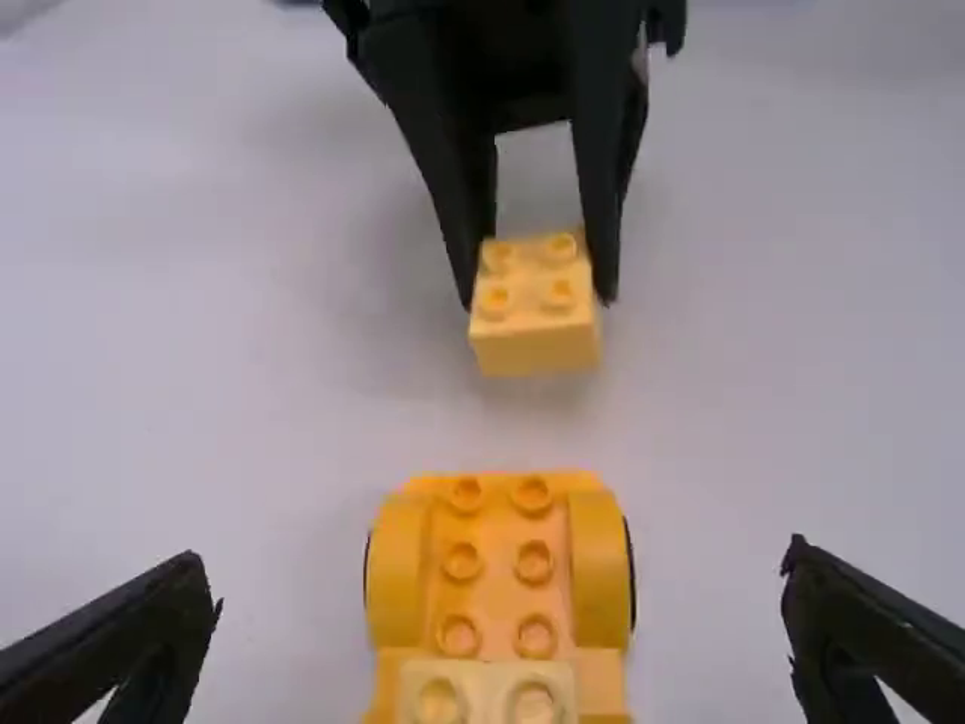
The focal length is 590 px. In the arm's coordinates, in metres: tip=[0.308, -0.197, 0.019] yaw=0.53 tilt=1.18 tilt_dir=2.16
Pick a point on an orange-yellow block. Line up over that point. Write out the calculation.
Orange-yellow block: pixel (534, 309)
Spot straight below the gripper: (517, 635)
Error right in the image: about 0.008 m
Error up in the image: about 0.073 m
Image right, in the arm's axes = (cos(yaw), sin(yaw)) = (cos(0.53), sin(0.53)) = (0.863, 0.506)
Image up, in the arm's axes = (-sin(yaw), cos(yaw)) = (-0.506, 0.863)
Move = error right * image right + error up * image up = 0.008 * (0.863, 0.506) + 0.073 * (-0.506, 0.863) = (-0.030, 0.067) m
Target = tip + move = (0.308, -0.197) + (-0.030, 0.067) = (0.278, -0.130) m
Distance to move = sqrt((-0.030)^2 + 0.067^2) = 0.073 m
Lined up before moving (within 0.02 m)? 0.073 >= 0.02, so no
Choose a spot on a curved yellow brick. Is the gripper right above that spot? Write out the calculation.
Curved yellow brick: pixel (597, 542)
Spot straight below the gripper: (517, 635)
Error right in the image: about 0.018 m
Error up in the image: about 0.016 m
Image right, in the arm's axes = (cos(yaw), sin(yaw)) = (cos(0.53), sin(0.53)) = (0.863, 0.506)
Image up, in the arm's axes = (-sin(yaw), cos(yaw)) = (-0.506, 0.863)
Move = error right * image right + error up * image up = 0.018 * (0.863, 0.506) + 0.016 * (-0.506, 0.863) = (0.007, 0.023) m
Target = tip + move = (0.308, -0.197) + (0.007, 0.023) = (0.315, -0.174) m
Distance to move = sqrt(0.007^2 + 0.023^2) = 0.024 m
Lined up (within 0.02 m)? 0.024 >= 0.02, so no
